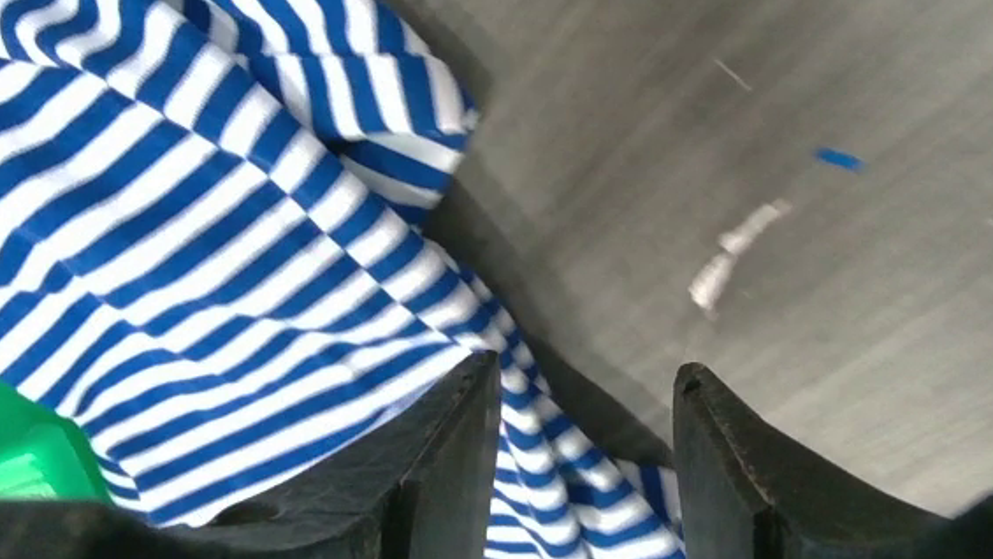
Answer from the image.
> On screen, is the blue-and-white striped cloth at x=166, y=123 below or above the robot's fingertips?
Above.
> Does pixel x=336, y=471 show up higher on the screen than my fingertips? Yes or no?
No.
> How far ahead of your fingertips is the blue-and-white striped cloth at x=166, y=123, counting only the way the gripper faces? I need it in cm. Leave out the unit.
3
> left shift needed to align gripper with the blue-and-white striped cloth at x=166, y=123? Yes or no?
Yes.
